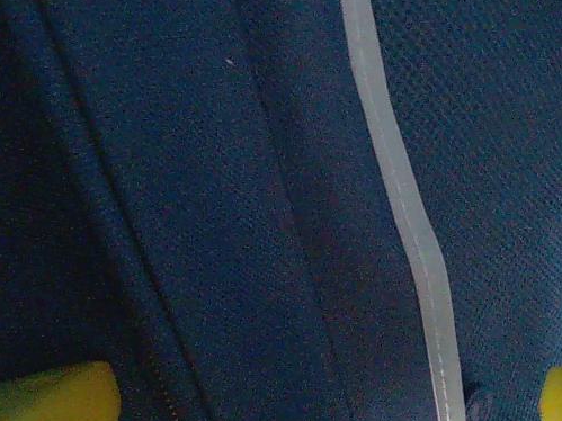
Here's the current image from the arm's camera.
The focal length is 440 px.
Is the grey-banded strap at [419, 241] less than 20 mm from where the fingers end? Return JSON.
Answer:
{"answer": false}
